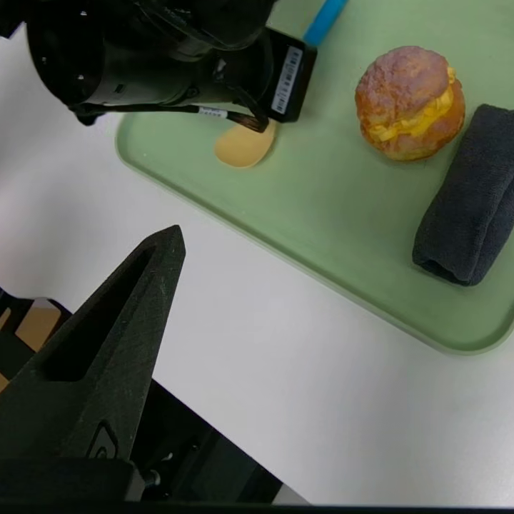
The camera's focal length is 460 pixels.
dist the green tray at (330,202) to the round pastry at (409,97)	10.1 centimetres
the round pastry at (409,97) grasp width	7.3 centimetres
